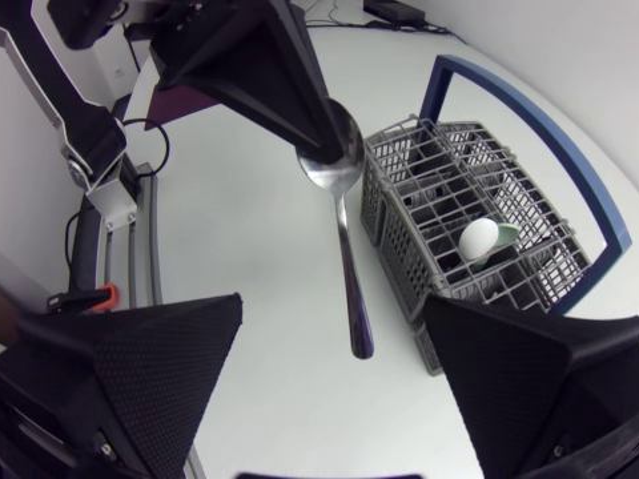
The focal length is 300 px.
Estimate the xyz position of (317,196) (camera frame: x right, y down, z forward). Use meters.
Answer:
(-0.003, -0.057, 0.396)

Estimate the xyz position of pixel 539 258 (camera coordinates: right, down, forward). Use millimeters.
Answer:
(179, 18, 200)

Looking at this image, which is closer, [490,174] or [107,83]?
[490,174]

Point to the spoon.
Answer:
(346, 253)

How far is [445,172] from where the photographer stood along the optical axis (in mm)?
248

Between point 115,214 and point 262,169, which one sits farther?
point 262,169

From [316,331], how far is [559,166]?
50.1 centimetres

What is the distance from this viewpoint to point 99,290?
0.269 meters

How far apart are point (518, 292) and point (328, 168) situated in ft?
0.536

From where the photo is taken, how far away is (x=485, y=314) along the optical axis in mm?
72

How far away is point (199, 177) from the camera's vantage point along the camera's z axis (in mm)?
433

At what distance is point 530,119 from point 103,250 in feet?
1.497

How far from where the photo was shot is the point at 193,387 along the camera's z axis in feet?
0.236

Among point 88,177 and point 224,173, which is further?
point 224,173

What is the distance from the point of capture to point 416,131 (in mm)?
269

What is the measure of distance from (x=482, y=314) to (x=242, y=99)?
116 mm

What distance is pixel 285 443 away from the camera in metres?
0.237

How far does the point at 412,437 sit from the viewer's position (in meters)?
0.231
